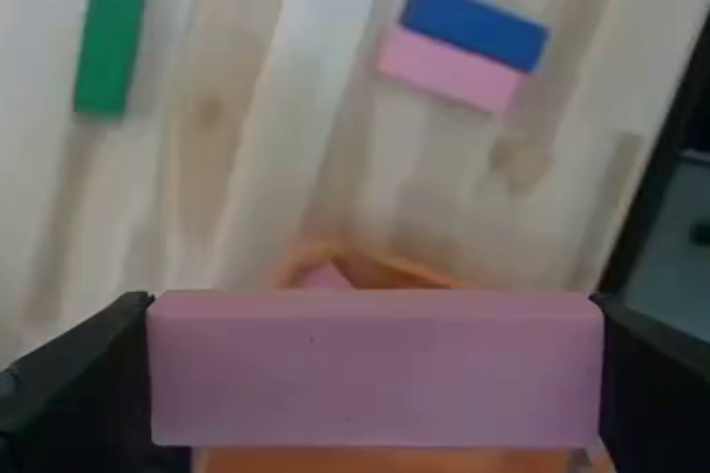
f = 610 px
With respect to the gripper tips, the lateral displacement of the blue block at (468, 23) is 6 cm right.
To aim directly at the blue block at (468, 23), the end effector must shift, in its own camera frame, up.
Only counting the approach direction, the blue block at (468, 23) is forward of the fingertip plane by 22 cm.
Relative to the camera, the pink block at (430, 369) sits at a depth of 10 cm.
